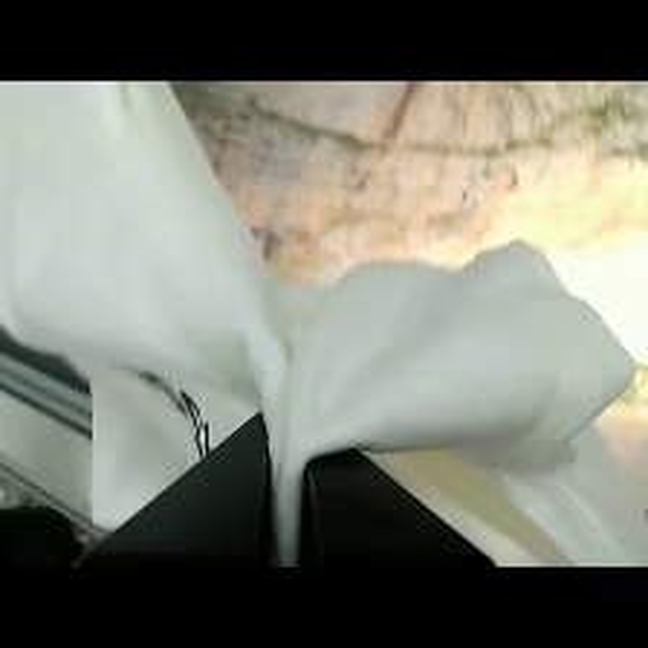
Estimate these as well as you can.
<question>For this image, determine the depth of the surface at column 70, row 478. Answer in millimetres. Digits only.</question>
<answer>751</answer>
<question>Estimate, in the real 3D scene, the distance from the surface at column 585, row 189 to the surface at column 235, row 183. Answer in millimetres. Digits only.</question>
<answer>344</answer>
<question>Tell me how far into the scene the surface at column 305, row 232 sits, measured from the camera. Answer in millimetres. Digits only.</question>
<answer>639</answer>
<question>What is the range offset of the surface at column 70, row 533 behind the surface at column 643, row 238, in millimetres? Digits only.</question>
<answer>227</answer>
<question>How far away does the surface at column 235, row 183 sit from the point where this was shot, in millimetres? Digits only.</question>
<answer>699</answer>
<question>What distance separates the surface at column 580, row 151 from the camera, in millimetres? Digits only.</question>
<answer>513</answer>
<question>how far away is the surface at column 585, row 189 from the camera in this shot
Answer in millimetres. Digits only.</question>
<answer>506</answer>
